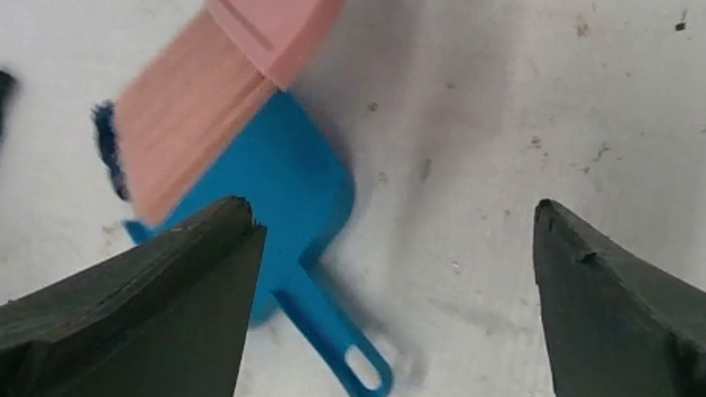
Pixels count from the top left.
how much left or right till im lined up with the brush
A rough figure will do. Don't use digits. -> two inches left
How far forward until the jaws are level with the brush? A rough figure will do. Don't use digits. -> three inches
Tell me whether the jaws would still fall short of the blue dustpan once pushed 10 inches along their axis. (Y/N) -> N
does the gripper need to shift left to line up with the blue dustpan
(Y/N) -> Y
